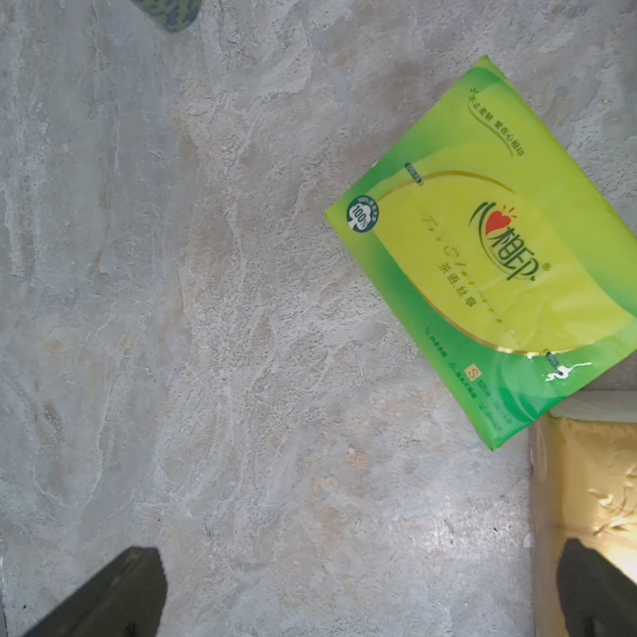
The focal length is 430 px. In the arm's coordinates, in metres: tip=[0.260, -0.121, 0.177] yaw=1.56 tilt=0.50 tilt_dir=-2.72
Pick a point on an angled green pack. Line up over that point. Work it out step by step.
Angled green pack: at (506, 259)
Going straight down, the gripper lands at: (427, 399)
Gap right in the image ≈ 0.038 m
Gap up in the image ≈ 0.069 m
Image right, in the arm's axes = (cos(yaw), sin(yaw)) = (cos(1.56), sin(1.56)) = (0.011, 1.000)
Image up, in the arm's axes = (-sin(yaw), cos(yaw)) = (-1.000, 0.011)
Move = gap right × image right + gap up × image up = 0.038 × (0.011, 1.000) + 0.069 × (-1.000, 0.011) = (-0.069, 0.039) m
Goal = tip + move = (0.260, -0.121) + (-0.069, 0.039) = (0.191, -0.082) m
Length of the move = √((-0.069)² + 0.039²) = 0.079 m
Lined up to begin with (within 0.02 m)? 0.079 ≥ 0.02, so no
